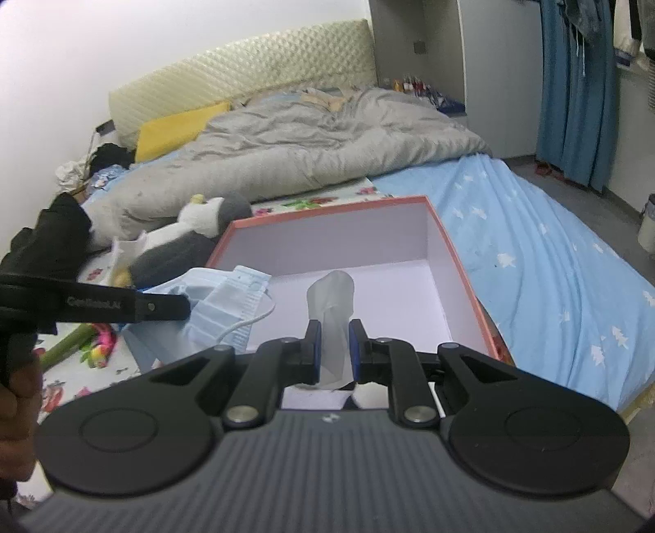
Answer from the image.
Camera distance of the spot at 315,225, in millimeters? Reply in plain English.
Along the camera's viewing axis, the spot at 315,225 is 458 mm out.
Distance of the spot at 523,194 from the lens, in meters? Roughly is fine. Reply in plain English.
The z-distance from the camera to the spot at 523,194 is 0.59 m.
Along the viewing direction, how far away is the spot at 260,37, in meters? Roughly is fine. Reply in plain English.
From where the picture was taken, the spot at 260,37 is about 1.49 m away.
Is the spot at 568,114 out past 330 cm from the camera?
No.
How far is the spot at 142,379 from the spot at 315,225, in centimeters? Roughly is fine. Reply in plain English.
The actual distance between the spot at 142,379 and the spot at 315,225 is close to 40 cm.
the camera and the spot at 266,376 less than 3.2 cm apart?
No.
